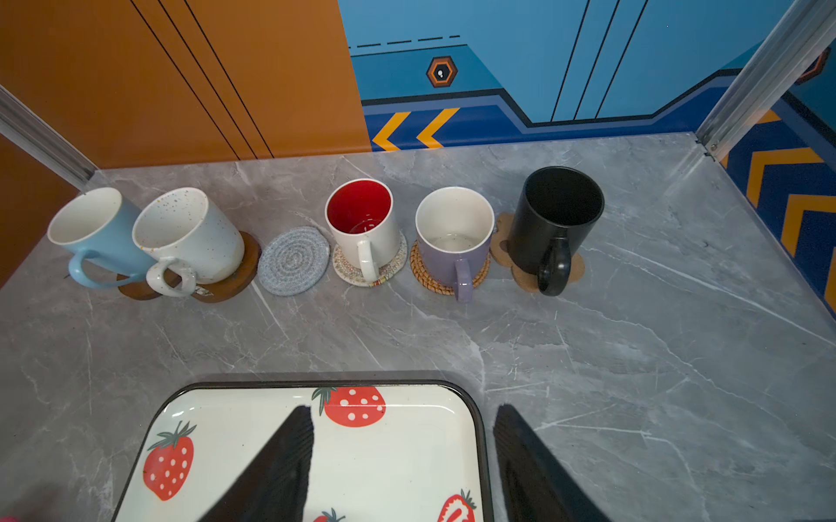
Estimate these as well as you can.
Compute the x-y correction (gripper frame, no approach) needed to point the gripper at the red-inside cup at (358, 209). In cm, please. left 6.2 cm, down 4.1 cm
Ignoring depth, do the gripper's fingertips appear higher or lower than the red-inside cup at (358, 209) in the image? lower
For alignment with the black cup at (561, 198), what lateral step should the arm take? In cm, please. right 18.9 cm
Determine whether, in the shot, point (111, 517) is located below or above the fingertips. below
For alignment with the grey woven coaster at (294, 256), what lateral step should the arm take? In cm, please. left 16.1 cm
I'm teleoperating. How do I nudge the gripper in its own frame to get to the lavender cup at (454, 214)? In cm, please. right 6.3 cm, down 4.0 cm, forward 29.1 cm
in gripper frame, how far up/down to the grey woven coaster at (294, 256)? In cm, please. down 10.9 cm
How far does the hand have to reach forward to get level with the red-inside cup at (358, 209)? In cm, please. 31.4 cm
